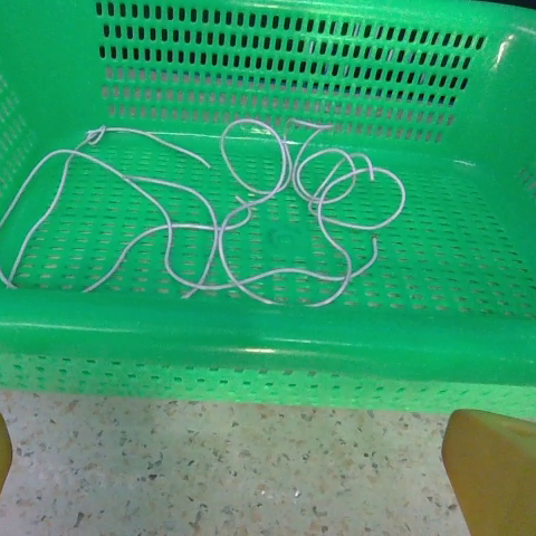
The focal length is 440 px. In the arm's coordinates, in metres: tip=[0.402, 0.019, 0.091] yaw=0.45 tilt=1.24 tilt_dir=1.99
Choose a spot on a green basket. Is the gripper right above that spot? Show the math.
Green basket: pixel (195, 318)
Where the gripper would land: (205, 535)
Gap right in the picture ~ -0.008 m
Gap up in the picture ~ 0.015 m
Picture right, in the arm's axes = (cos(yaw), sin(yaw)) = (cos(0.45), sin(0.45)) = (0.900, 0.435)
Picture up, in the arm's axes = (-sin(yaw), cos(yaw)) = (-0.435, 0.900)
Move = gap right * picture right + gap up * picture up = -0.008 * (0.900, 0.435) + 0.015 * (-0.435, 0.900) = (-0.014, 0.010) m
Target = tip + move = (0.402, 0.019) + (-0.014, 0.010) = (0.388, 0.029) m
Distance to move = sqrt((-0.014)**2 + 0.010**2) = 0.017 m
Lined up (within 0.02 m)? 0.017 < 0.02, so yes
